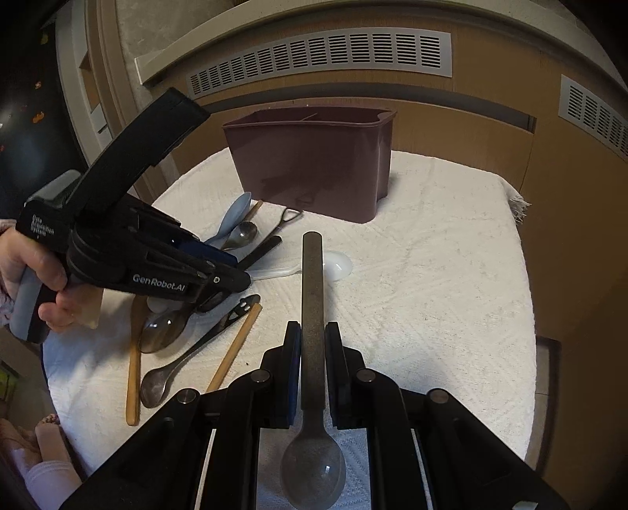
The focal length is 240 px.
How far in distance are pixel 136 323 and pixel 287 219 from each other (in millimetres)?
194

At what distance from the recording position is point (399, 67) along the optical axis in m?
0.263

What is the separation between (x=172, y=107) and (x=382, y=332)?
18.2cm

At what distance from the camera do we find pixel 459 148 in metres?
0.313

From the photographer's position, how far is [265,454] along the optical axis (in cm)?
11.0

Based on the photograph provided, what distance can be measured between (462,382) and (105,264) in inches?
8.34

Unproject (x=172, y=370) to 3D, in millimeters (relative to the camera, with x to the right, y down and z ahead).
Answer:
(-106, 79, 149)

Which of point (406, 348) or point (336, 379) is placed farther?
point (406, 348)

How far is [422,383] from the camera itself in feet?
0.423

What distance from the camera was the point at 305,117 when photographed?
10.04 inches

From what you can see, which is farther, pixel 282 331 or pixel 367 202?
pixel 367 202

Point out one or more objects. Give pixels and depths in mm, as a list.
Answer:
- towel (432, 275): 185 mm
- grey spoon (313, 432): 92 mm
- maroon caddy (314, 157): 210 mm

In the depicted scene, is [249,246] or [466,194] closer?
[249,246]

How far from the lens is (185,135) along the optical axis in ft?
0.299

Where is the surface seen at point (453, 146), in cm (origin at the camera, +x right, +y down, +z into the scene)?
(23.5, -20.0, 31.7)

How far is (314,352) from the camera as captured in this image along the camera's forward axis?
0.366 ft

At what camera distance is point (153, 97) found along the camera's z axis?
1.609 feet

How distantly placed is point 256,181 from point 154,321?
195 mm
